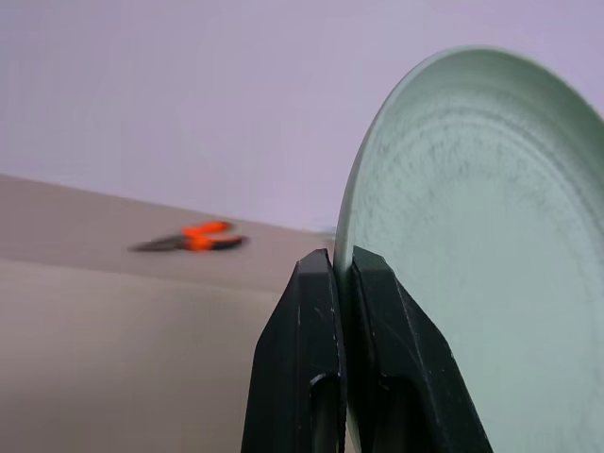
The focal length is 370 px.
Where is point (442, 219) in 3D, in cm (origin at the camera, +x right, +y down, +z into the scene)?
(5.2, -0.3, 13.9)

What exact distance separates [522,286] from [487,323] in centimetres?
3.0

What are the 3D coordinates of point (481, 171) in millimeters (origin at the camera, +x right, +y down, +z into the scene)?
(75, -23, 155)

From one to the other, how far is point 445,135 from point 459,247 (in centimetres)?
4.5

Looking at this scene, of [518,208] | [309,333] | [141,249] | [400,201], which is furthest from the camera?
[141,249]

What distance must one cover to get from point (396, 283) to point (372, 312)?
0.033 feet

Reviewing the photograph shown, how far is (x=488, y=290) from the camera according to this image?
142mm

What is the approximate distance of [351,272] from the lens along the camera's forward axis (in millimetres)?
81

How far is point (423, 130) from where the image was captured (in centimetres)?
14.2

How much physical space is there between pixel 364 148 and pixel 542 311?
0.117 meters

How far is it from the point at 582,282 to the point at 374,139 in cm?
14.5

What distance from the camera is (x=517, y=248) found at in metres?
0.158

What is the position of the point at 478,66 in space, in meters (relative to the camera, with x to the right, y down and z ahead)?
(0.072, -0.065, 0.150)

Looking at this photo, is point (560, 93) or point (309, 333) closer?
point (309, 333)

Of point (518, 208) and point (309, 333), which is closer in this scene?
point (309, 333)

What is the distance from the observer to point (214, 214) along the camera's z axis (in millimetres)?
620

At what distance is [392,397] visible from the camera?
0.061 meters

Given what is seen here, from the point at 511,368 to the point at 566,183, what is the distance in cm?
10.1

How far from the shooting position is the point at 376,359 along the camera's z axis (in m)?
0.062

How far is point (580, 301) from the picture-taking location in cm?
17.4

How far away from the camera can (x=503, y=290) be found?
0.482ft

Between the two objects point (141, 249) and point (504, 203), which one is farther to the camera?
point (141, 249)

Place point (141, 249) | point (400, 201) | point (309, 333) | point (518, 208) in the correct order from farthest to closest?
point (141, 249) → point (518, 208) → point (400, 201) → point (309, 333)
